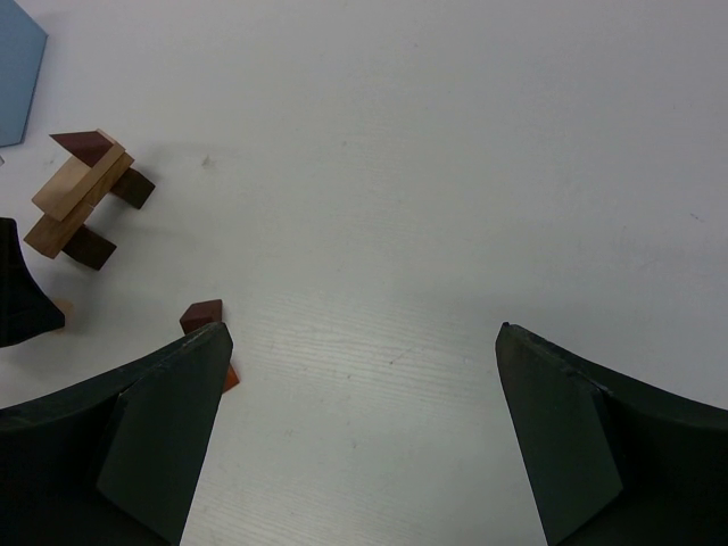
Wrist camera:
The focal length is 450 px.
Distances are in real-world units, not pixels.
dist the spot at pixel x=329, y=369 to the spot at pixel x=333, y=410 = 1.3 inches
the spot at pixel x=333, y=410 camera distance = 13.7 inches
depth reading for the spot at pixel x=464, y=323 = 13.9 inches
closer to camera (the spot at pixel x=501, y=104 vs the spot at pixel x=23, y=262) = The spot at pixel x=23, y=262
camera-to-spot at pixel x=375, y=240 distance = 15.3 inches
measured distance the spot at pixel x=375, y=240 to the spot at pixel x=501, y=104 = 6.9 inches
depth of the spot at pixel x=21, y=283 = 14.0 inches
